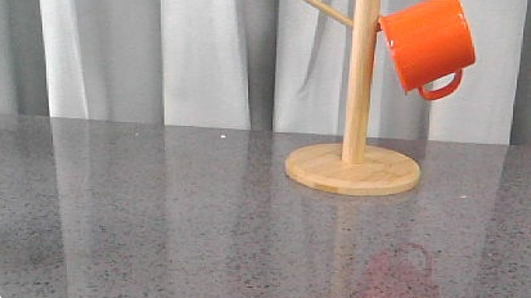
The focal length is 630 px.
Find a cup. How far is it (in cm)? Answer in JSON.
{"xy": [427, 36], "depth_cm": 53.6}
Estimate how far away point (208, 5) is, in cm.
71.0
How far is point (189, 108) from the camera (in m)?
0.760
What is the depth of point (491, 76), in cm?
71.1
